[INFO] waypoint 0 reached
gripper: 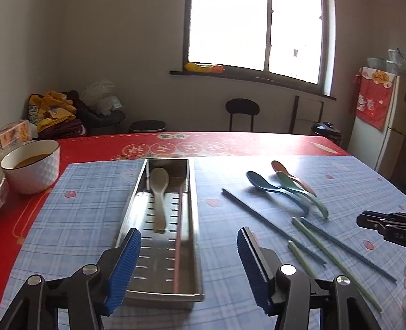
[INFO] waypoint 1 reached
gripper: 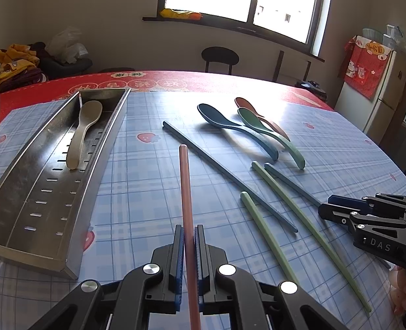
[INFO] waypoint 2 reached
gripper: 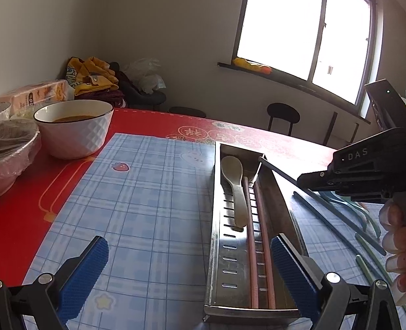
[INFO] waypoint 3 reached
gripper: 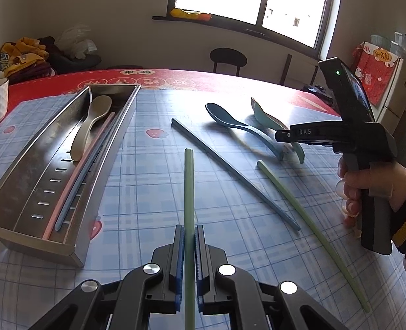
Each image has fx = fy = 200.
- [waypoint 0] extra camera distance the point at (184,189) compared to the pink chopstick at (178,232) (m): 0.097
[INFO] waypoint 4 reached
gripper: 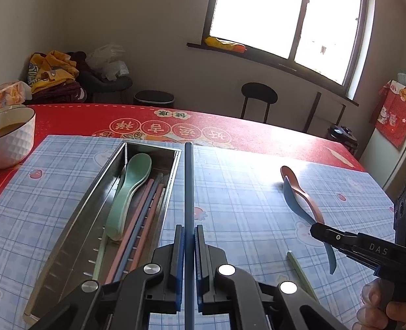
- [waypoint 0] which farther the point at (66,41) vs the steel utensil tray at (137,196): point at (66,41)
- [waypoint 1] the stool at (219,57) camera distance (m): 1.175
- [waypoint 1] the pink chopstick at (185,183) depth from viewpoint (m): 0.137
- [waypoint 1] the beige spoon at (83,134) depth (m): 0.212
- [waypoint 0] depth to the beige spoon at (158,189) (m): 0.331
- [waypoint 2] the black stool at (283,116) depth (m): 1.283
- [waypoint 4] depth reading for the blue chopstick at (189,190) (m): 0.134
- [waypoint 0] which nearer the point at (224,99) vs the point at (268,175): point at (268,175)
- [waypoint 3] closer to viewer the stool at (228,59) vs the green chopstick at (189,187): green chopstick
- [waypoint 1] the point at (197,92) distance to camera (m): 0.434
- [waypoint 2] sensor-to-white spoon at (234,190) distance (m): 0.272
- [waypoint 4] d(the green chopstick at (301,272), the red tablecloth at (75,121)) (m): 0.536
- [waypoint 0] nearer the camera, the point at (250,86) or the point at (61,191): point at (61,191)
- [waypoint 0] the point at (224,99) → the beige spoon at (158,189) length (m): 1.190
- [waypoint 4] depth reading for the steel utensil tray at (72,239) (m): 0.159
